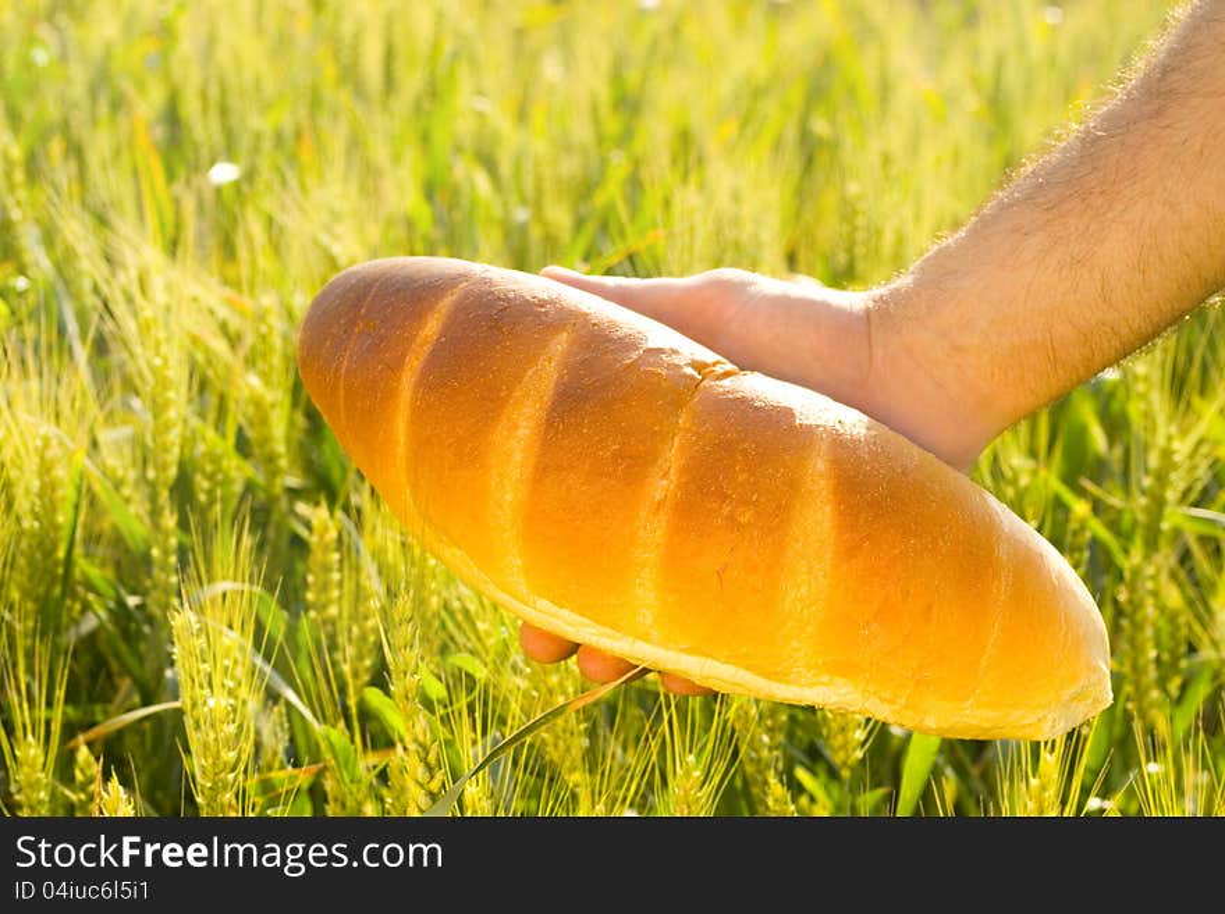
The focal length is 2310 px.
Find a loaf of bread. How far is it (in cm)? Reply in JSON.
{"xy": [693, 508], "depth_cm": 66.7}
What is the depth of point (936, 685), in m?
0.681
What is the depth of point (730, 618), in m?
0.670
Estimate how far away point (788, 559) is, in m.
0.666
